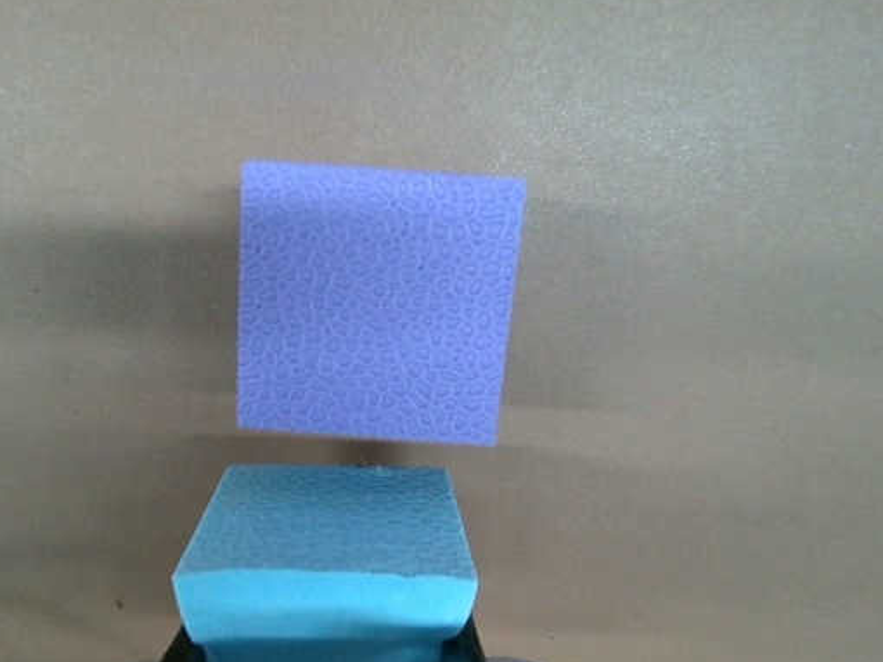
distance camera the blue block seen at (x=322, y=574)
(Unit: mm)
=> around 129 mm
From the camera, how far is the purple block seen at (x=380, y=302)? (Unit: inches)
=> around 5.4 in
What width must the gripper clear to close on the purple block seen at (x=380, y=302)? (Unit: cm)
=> around 5.5 cm
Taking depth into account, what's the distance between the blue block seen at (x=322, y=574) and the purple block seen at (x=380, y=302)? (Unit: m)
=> around 0.055 m
